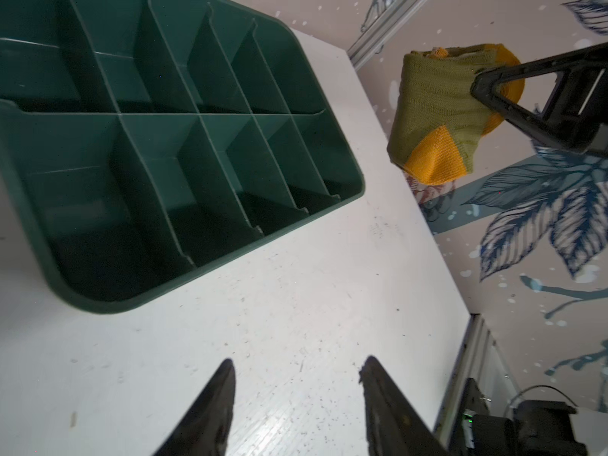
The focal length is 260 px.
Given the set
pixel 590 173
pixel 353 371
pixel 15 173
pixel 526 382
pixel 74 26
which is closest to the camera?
pixel 15 173

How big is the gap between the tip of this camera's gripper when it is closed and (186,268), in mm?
103

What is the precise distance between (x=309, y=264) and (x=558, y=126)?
259 mm

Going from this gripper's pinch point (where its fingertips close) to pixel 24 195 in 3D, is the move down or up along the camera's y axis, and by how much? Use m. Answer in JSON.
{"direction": "up", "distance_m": 0.063}

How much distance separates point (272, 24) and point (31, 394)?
1.276 feet

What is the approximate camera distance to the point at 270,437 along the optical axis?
0.773ft

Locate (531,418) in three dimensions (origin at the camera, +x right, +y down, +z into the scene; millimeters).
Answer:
(317, 248, 369)

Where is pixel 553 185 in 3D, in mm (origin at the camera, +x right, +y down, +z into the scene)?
(498, -80, 520)

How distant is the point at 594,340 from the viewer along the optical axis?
54.8cm

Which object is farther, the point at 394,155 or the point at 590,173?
the point at 590,173

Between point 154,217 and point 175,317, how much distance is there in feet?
0.280

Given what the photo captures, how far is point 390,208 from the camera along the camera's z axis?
54.1 centimetres

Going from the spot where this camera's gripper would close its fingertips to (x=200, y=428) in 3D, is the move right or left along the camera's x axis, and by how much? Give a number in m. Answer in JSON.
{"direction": "left", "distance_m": 0.023}

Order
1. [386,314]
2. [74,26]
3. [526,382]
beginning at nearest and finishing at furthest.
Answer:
[74,26], [386,314], [526,382]

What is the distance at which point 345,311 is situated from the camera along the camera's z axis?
1.159 ft

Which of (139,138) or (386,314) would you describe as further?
(386,314)

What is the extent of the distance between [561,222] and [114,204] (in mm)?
748

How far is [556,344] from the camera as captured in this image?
59.1 centimetres

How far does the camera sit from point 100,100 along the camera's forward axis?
18.4 cm

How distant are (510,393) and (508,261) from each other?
29.3 cm

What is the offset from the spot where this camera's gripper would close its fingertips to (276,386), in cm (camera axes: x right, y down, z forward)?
(-2.5, 9.7, 15.9)

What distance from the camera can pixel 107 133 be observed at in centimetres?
18.0

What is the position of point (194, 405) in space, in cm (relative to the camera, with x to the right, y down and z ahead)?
(-3.0, 4.6, 7.1)

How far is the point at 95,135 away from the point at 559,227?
29.90 inches

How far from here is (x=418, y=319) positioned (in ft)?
1.540

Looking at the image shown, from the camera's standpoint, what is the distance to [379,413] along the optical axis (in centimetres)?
7.7

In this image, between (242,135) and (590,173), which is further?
(590,173)
